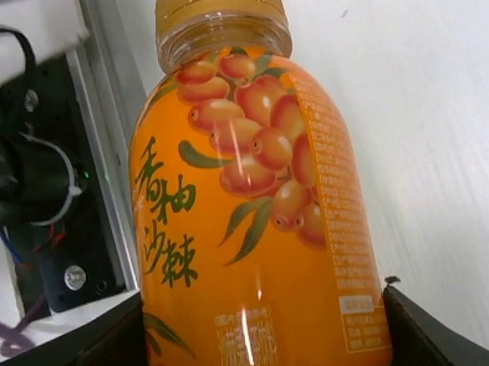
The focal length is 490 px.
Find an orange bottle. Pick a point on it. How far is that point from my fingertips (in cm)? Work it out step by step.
Where the fingertips would meet: pixel (274, 294), depth: about 14.9 cm
Orange bottle: pixel (260, 285), depth: about 10.3 cm
Ahead = object depth - fingertip depth = 10.3 - 14.9 = -4.6 cm
Right of the fingertips: about -0.1 cm
Down from the fingertips: about -0.7 cm
Straight-line distance = sqrt(ahead^2 + right^2 + down^2) = sqrt((-4.6)^2 + (-0.1)^2 + (-0.7)^2) = 4.7 cm
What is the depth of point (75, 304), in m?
0.388
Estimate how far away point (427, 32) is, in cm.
31.2
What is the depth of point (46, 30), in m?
0.397
